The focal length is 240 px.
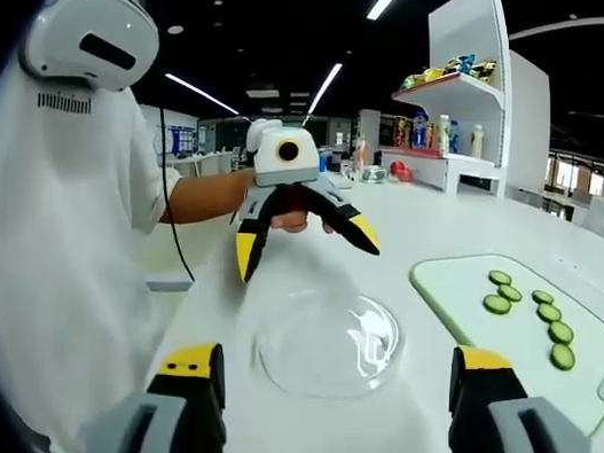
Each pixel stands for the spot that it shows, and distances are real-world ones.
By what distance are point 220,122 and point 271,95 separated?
163.6cm

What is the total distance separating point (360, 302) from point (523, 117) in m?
3.19

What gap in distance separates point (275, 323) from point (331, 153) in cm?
131.3

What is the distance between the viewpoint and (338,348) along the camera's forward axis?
0.17 meters

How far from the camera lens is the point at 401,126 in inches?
51.04

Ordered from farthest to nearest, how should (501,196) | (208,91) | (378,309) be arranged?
(208,91)
(501,196)
(378,309)

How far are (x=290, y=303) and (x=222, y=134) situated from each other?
23.403 feet

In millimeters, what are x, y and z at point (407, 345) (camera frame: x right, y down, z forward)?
(79, 94, 159)

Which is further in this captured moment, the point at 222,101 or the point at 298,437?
the point at 222,101

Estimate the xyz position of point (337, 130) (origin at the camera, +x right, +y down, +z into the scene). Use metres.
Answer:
(0.937, -2.732, 6.413)

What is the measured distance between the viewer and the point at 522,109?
167.7cm

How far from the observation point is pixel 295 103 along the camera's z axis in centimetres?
613.2

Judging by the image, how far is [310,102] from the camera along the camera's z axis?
609.9 centimetres

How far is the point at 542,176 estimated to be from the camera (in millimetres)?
1878

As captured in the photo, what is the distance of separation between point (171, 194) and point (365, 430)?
0.43 metres

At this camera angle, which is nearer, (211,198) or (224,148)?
(211,198)

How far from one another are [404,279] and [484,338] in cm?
12.2

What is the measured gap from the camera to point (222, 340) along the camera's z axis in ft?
0.57

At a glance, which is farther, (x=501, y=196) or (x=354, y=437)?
(x=501, y=196)

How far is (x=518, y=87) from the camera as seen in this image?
5.260 ft

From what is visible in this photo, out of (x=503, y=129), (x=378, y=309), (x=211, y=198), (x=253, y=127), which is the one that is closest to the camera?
(x=378, y=309)

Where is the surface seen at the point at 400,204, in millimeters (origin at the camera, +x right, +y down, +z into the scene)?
(263, -60, 609)

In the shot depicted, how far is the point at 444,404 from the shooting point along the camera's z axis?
101 millimetres
